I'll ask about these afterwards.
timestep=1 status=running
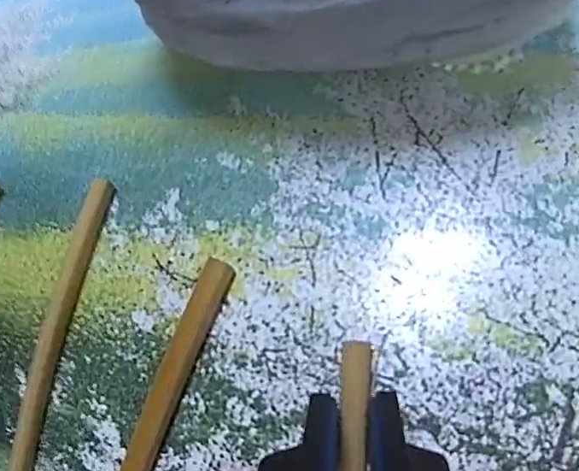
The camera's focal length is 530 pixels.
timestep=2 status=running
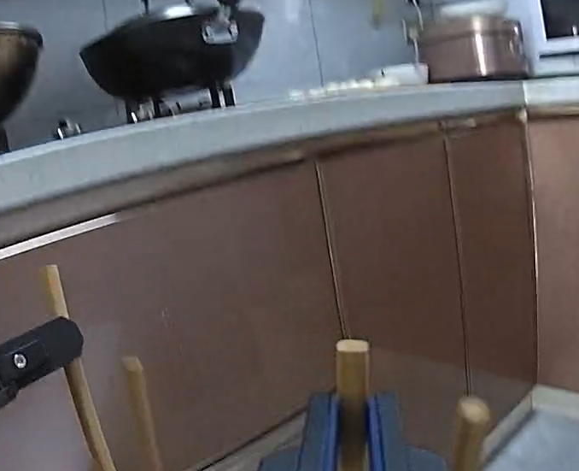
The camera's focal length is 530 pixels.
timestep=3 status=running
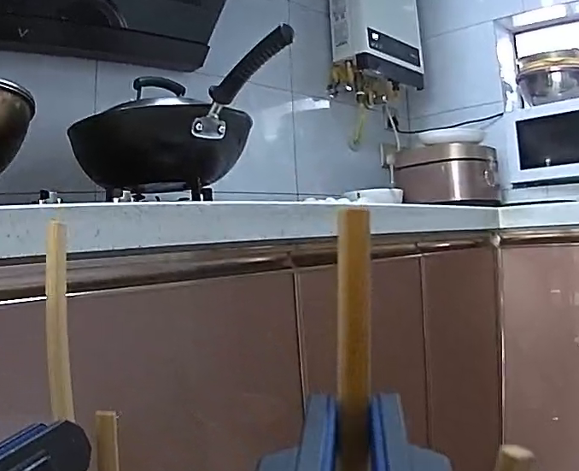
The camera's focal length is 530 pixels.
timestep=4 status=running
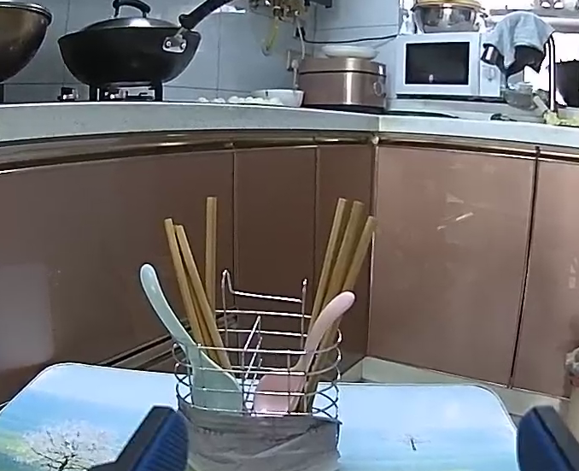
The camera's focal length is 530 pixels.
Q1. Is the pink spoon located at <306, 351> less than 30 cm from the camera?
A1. no

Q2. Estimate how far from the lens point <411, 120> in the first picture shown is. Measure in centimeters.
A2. approximately 15.2 cm

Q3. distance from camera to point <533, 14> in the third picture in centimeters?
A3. approximately 147.5 cm

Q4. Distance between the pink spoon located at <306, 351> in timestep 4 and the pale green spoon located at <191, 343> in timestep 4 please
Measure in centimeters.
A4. approximately 9.7 cm

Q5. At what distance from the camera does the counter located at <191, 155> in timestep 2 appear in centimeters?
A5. approximately 52.9 cm

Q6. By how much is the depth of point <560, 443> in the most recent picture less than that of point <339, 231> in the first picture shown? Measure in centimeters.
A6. 5.8 cm

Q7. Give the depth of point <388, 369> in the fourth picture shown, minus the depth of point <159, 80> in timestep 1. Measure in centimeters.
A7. 132.2 cm

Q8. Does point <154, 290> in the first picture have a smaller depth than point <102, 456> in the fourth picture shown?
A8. yes

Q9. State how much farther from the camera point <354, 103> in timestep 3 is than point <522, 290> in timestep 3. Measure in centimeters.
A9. approximately 62.0 cm

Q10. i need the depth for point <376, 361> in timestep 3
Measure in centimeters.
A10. approximately 75.0 cm

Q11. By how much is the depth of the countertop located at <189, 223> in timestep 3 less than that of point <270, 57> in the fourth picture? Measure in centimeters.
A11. 133.8 cm

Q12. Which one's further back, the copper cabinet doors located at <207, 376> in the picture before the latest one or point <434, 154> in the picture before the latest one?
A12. point <434, 154> in the picture before the latest one

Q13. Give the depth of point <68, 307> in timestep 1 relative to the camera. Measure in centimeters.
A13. approximately 15.8 cm

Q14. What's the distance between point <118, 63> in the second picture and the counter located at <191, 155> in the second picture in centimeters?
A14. approximately 34.0 cm

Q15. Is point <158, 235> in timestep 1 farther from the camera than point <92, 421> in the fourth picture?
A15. no

